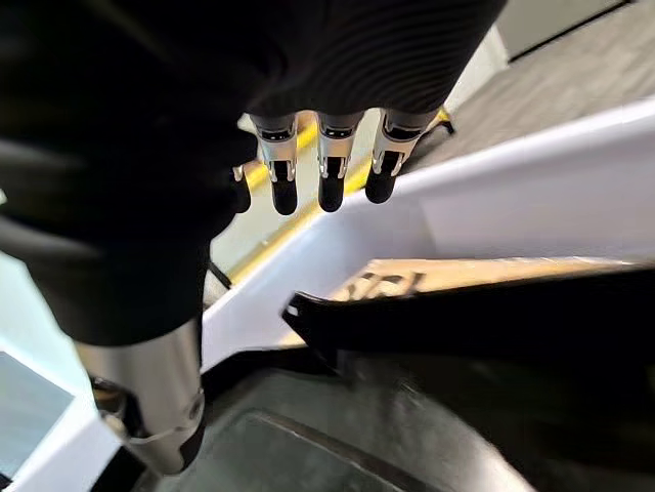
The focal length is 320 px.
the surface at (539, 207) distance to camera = 21 centimetres.
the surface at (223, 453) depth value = 15 centimetres.
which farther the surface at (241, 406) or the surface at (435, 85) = The surface at (241, 406).
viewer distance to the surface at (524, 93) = 170 centimetres.
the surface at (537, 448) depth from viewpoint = 11 centimetres.
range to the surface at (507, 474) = 11 centimetres.
